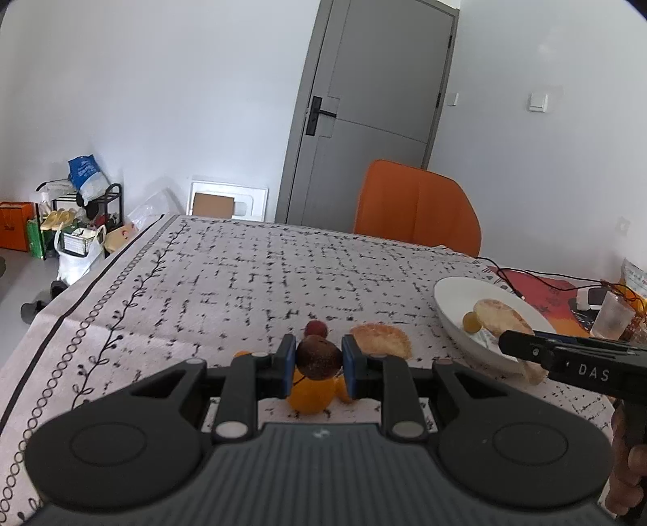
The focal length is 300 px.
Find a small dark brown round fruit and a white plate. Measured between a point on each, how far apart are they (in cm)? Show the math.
Small dark brown round fruit: pixel (318, 357), depth: about 12.8 cm
White plate: pixel (457, 294), depth: about 40.5 cm
Offset in the image plane: about 19.9 cm
Depth offset = 40.5 - 12.8 = 27.7 cm
Distance = sqrt(offset in the image plane^2 + depth offset^2) = sqrt(19.9^2 + 27.7^2) = 34.1 cm
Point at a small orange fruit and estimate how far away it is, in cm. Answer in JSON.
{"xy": [311, 397], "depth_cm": 20.4}
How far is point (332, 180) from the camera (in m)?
1.775
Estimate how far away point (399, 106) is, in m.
1.612
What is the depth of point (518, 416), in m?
0.055
